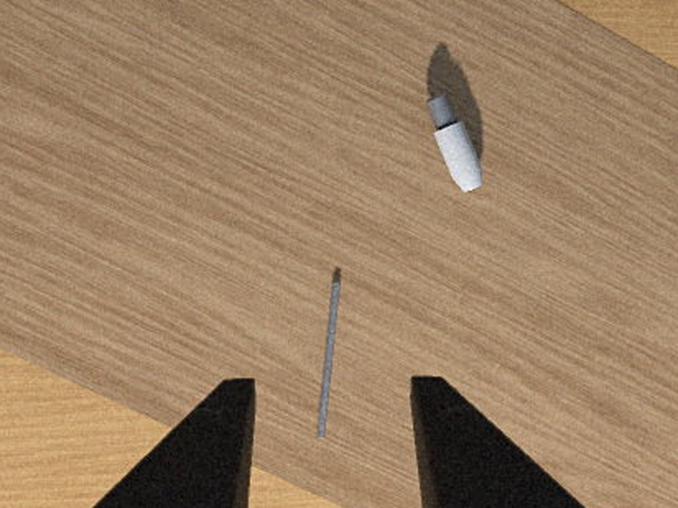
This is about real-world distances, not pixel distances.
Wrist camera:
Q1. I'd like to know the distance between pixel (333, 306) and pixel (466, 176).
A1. Roughly 8 cm

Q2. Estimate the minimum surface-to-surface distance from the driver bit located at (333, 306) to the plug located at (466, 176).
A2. Roughly 6 cm

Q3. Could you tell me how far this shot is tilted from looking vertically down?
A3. Roughly 11 deg

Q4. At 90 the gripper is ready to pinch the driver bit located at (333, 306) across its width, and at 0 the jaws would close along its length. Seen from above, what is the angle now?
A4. Roughly 83 deg

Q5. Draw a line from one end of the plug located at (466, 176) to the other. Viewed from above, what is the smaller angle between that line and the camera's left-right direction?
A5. Roughly 67 deg

